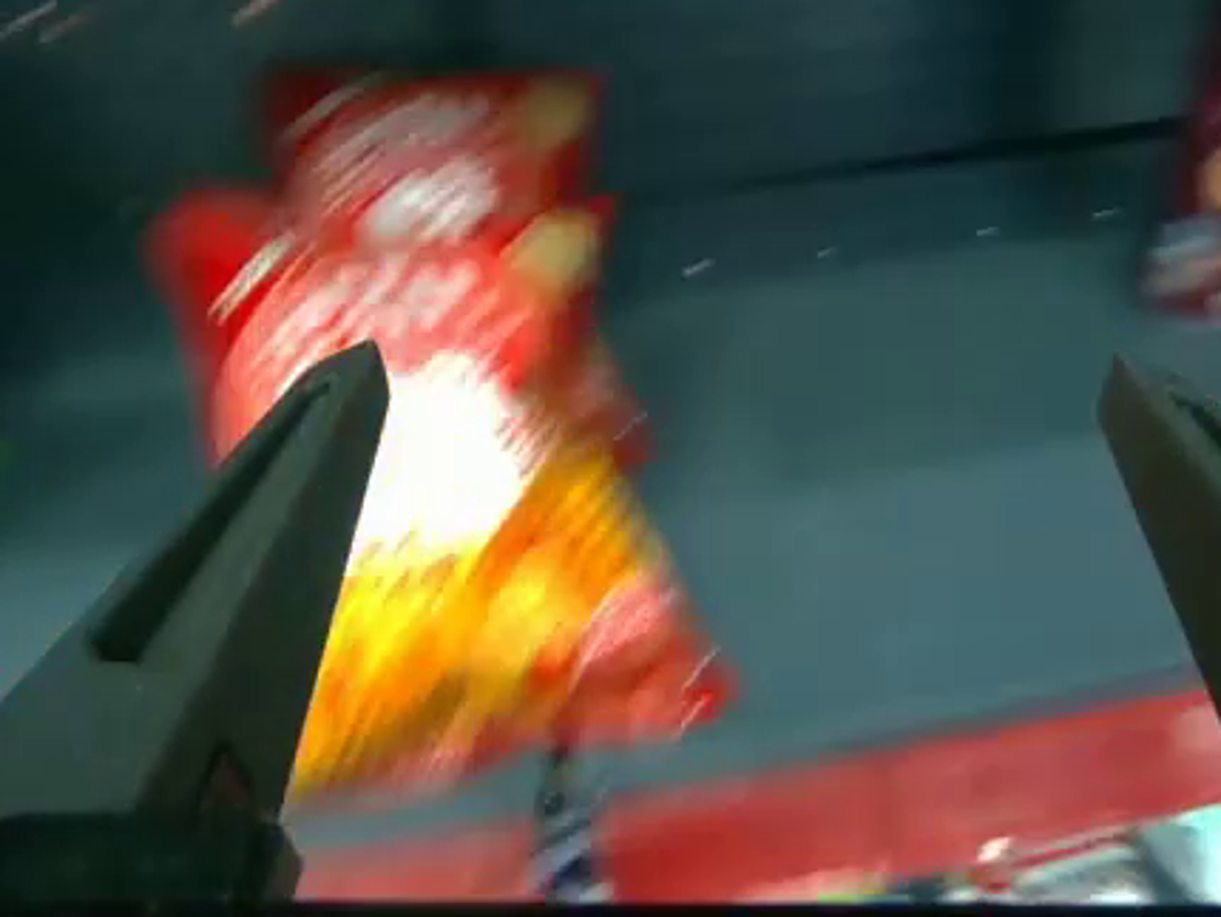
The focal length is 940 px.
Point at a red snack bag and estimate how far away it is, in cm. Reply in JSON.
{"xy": [515, 643], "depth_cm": 24.5}
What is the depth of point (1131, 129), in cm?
49.9
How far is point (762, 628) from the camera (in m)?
0.303
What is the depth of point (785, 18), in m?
0.423
